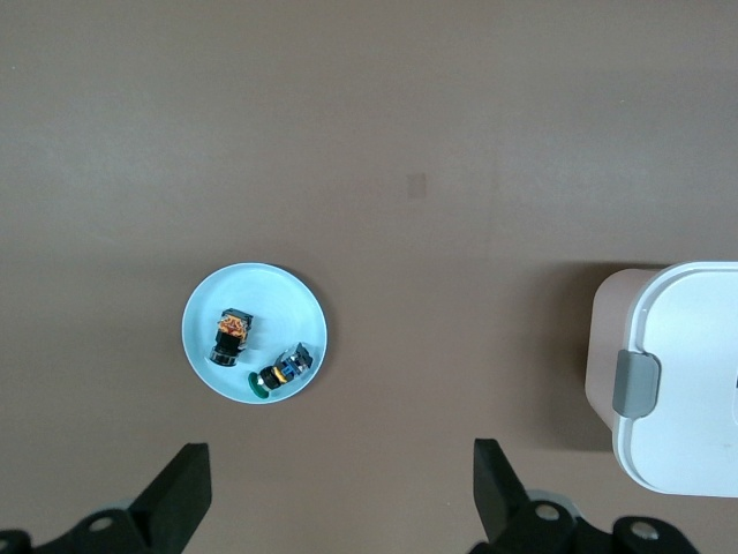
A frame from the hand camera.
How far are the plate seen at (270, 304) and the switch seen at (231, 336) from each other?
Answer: 0.063 meters
